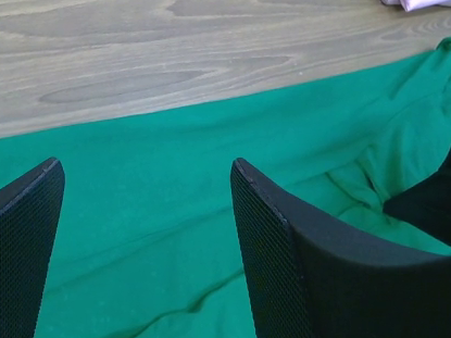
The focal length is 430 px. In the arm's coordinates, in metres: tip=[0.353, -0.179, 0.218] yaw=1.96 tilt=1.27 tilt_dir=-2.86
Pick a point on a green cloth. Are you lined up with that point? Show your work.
Green cloth: at (146, 292)
Where the gripper would land if lowered straight down: (69, 227)
Gap right in the picture ≈ 0.062 m
Gap up in the picture ≈ -0.046 m
Picture right, in the arm's axes = (cos(yaw), sin(yaw)) = (cos(1.96), sin(1.96)) = (-0.379, 0.925)
Picture up, in the arm's axes = (-sin(yaw), cos(yaw)) = (-0.925, -0.379)
Move = gap right × picture right + gap up × picture up = 0.062 × (-0.379, 0.925) + (-0.046) × (-0.925, -0.379) = (0.019, 0.075) m
Target = tip + move = (0.353, -0.179) + (0.019, 0.075) = (0.372, -0.104) m
Distance to move = √(0.019² + 0.075²) = 0.077 m
Lined up (within 0.02 m)? 0.077 ≥ 0.02, so no
